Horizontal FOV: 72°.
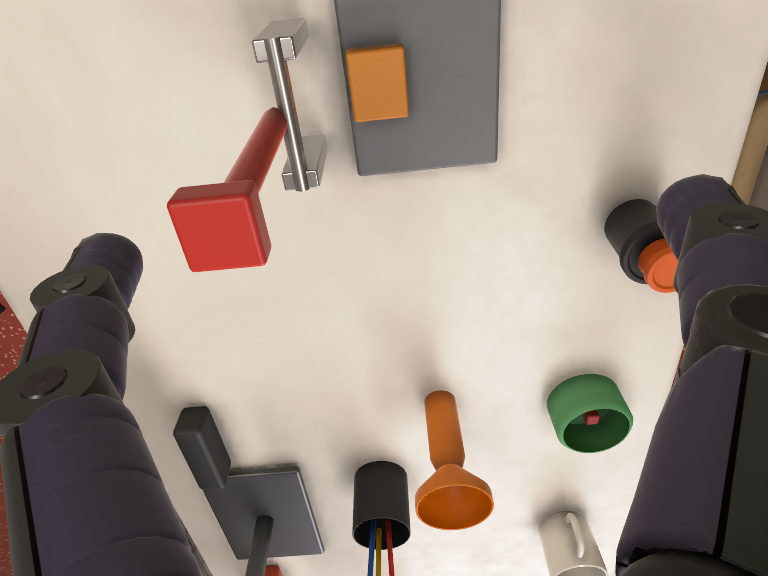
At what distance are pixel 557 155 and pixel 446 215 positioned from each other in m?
0.128

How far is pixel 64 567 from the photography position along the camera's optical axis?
0.196ft

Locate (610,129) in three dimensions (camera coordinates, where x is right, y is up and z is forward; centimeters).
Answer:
(22.5, 15.7, 52.1)

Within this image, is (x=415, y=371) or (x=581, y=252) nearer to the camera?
(x=581, y=252)

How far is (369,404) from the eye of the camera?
73.8 centimetres

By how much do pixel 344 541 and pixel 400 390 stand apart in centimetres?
38.8

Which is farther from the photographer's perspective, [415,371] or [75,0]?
[415,371]

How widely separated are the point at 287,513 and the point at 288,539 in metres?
0.077

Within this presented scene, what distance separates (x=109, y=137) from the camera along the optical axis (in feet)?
1.697

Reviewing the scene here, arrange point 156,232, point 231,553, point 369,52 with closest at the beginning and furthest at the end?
point 369,52
point 156,232
point 231,553

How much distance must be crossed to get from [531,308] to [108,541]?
62.2 cm

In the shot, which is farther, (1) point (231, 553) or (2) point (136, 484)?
(1) point (231, 553)

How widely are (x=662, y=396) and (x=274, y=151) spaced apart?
0.654 meters

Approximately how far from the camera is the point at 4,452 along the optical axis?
0.077 m

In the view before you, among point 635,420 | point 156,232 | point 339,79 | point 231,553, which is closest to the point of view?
point 339,79

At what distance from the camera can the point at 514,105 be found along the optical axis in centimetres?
50.6

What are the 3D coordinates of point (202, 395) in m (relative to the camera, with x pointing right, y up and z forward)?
(-0.250, -0.148, 0.722)

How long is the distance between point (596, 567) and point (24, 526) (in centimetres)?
92.8

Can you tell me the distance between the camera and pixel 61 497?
0.067 meters

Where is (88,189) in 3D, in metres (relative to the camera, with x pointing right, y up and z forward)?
(-0.308, 0.103, 0.548)

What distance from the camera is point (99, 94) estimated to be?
49.4 cm

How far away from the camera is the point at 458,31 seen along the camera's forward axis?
0.452 metres

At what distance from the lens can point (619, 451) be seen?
80.5 cm
